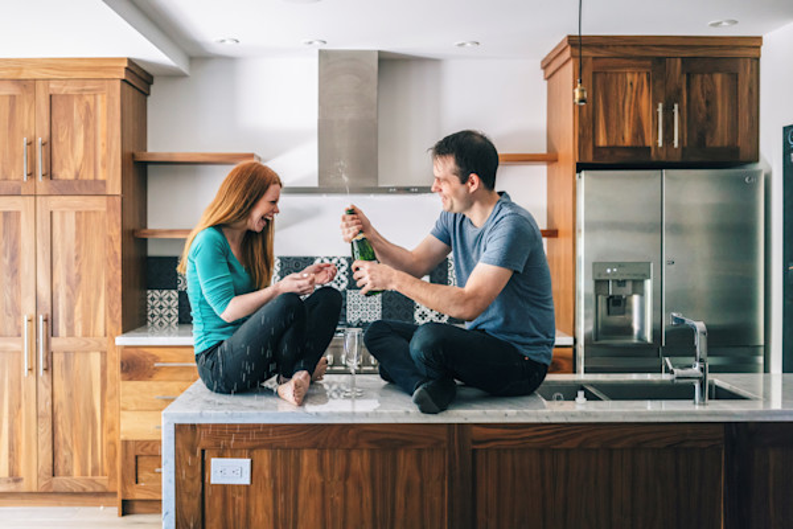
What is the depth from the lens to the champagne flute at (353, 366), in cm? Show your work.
Opposite edges: (354, 327), (351, 399)
Actual size across the line of sight ≈ 22.3 cm
Size in pixels = √((354 - 351)² + (399 - 327)²) = 72 px
Focal length ≈ 680 px
Depth = focal length · actual size / size in pixels = 680 · 22.3 / 72 = 210.6 cm
